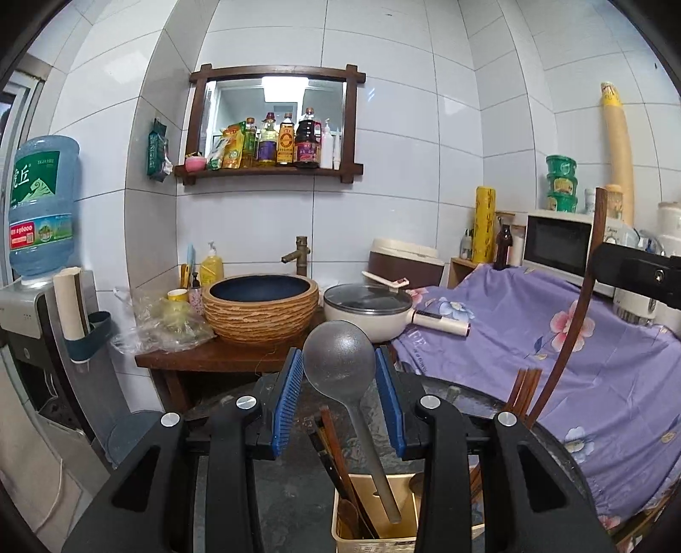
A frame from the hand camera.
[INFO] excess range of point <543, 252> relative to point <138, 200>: 16.5 cm
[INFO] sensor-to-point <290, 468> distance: 33.5 cm
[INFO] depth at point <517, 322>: 73.1 cm
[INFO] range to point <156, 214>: 73.6 cm
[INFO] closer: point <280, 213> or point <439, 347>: point <439, 347>
